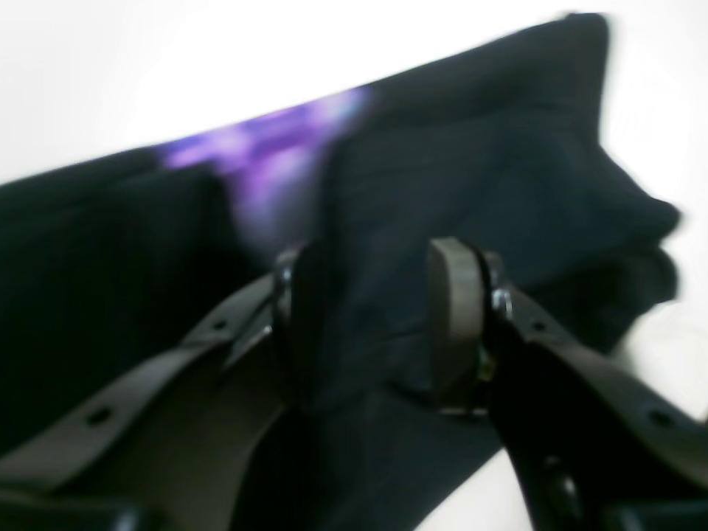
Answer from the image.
Estimate the distance between the camera and the spot at (704, 252).
A: 298 mm B: 1042 mm C: 557 mm
-> A
Please tell me the depth of the spot at (596, 301) as seen from the camera.
A: 617 mm B: 365 mm C: 216 mm
-> C
Is the spot at (276, 242) located more distant from the camera compared to the spot at (585, 82)?
A: Yes B: No
-> B
I'm checking: the spot at (23, 400) further than 100 mm from the camera?
A: No B: Yes
-> B
Does the spot at (548, 335) appear closer to the camera than the spot at (139, 295) in this picture?
A: Yes B: No
-> A
what is distance between the spot at (276, 242) and the spot at (596, 301)
A: 178 mm B: 93 mm C: 341 mm
-> A
